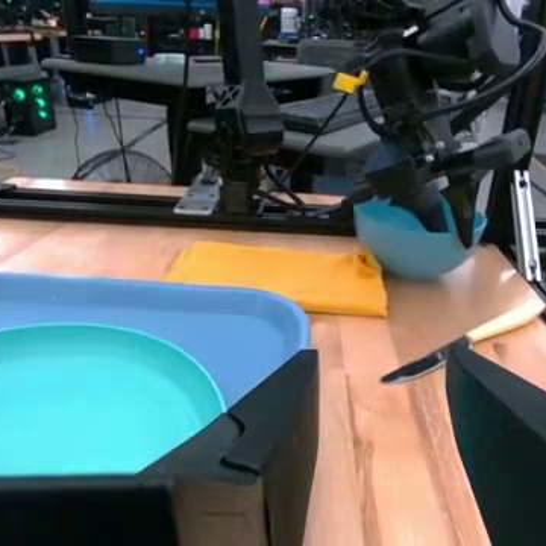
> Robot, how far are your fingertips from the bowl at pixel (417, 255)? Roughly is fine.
42 cm.
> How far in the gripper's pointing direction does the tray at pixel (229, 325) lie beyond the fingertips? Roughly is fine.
31 cm.
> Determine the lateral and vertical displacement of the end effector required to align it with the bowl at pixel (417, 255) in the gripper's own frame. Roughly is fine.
Right 8 cm, then down 10 cm.
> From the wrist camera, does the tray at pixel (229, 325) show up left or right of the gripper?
Left.
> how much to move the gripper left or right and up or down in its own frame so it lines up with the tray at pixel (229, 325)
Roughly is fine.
Left 11 cm, then down 14 cm.
